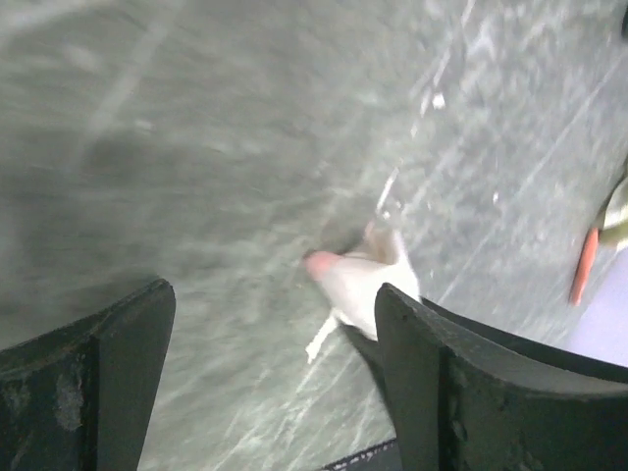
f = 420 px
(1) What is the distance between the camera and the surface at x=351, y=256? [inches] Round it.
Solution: 8 inches
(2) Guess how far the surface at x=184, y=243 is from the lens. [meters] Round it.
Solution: 0.15 meters
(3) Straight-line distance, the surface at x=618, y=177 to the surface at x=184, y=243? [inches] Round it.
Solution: 19 inches
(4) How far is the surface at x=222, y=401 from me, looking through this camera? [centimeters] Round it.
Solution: 20 centimeters
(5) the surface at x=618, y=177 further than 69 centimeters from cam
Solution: No
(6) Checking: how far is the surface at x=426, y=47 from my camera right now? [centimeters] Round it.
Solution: 19 centimeters
